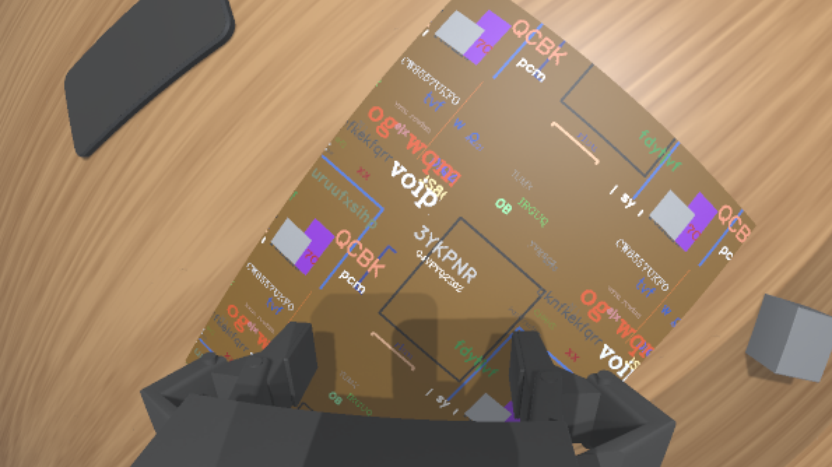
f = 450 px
| finger alignment to the phone (cm) | 16.9 left, 11.6 up |
| camera depth of the block (cm) | 14.9 |
| claw tip to the book distance (cm) | 5.2 |
| point x=136, y=151 horizontal side vs hand | left |
| the block in-plane TCP correction (cm) | 16.0 right, 0.8 down |
